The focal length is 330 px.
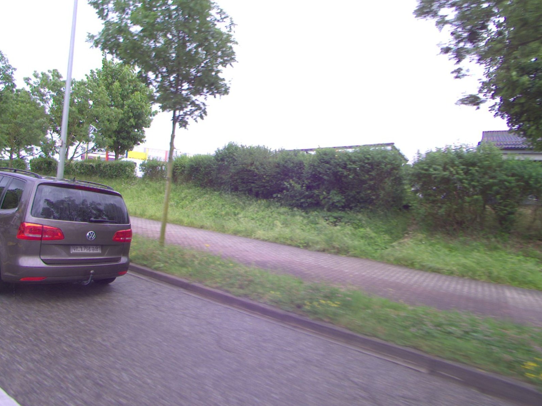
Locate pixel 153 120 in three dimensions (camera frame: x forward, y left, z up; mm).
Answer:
(30963, 10795, 7226)

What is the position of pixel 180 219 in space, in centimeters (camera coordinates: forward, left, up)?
(1580, 426, -76)

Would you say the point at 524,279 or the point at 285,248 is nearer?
the point at 524,279

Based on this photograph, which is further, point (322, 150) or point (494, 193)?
point (322, 150)

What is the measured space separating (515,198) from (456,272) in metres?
4.40

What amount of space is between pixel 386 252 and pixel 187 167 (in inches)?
543

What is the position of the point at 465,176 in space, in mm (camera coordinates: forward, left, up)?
(11925, -6973, 919)

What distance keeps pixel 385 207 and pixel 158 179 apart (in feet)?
52.7

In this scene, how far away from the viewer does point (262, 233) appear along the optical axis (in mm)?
12995

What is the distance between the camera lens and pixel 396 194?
1404 centimetres

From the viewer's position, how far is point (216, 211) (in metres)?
17.0

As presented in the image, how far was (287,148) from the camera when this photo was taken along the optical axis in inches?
758

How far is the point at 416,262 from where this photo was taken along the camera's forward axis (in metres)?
10.2

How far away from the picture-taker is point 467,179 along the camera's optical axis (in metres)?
11.8

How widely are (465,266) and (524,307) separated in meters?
3.07

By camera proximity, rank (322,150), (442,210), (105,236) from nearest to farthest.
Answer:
(105,236) < (442,210) < (322,150)

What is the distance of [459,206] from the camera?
12376mm

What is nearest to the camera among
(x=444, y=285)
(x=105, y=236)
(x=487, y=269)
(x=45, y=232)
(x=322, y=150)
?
(x=45, y=232)

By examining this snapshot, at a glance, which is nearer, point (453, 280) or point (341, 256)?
point (453, 280)

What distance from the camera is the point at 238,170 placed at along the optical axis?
18.2 metres

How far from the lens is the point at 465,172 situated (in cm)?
1225

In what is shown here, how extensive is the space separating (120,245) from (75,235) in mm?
593

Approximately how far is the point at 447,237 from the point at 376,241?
2.84 metres
